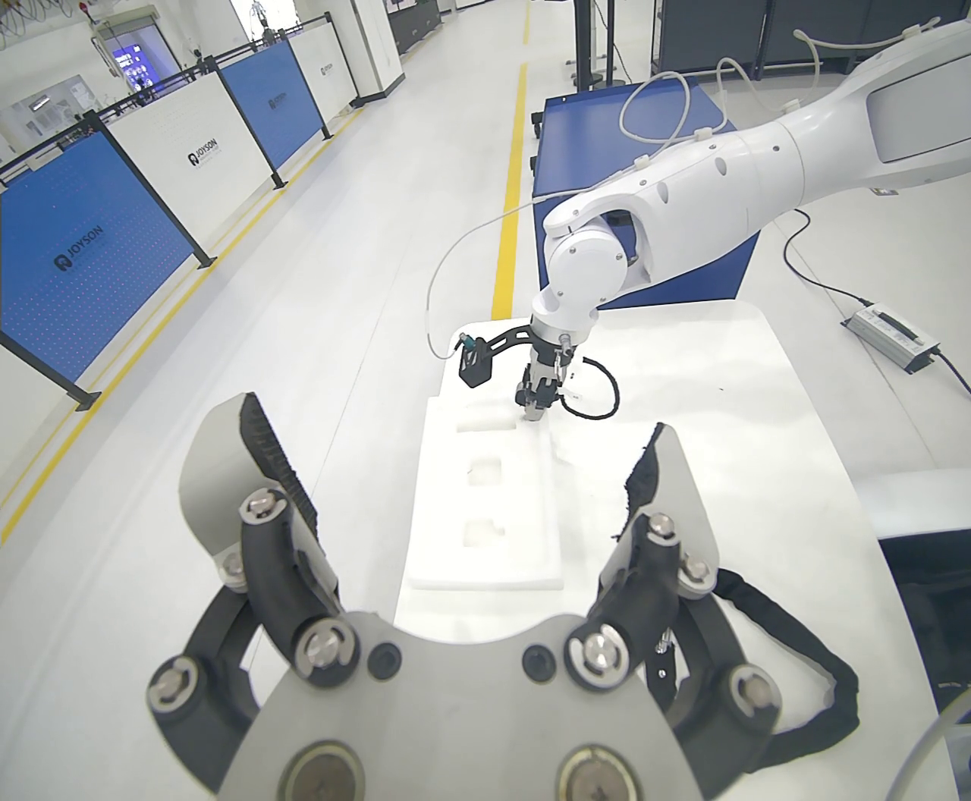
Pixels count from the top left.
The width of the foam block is 198 millimetres.
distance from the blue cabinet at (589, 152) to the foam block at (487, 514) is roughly 758 millimetres
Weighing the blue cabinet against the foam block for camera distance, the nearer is the foam block.
